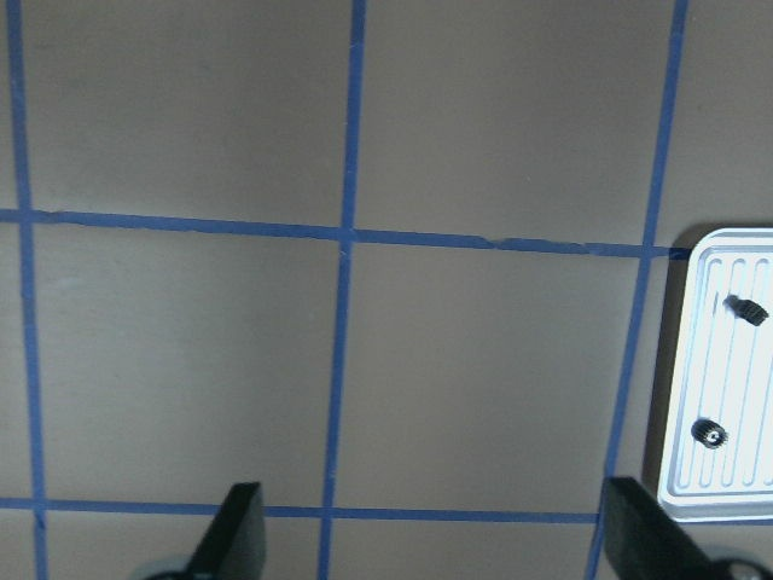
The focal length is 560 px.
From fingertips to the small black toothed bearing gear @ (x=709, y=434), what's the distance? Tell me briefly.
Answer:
Around 0.410 m to the small black toothed bearing gear @ (x=709, y=434).
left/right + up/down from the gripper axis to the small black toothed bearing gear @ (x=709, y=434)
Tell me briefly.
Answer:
Go 0.257 m to the right and 0.098 m down.
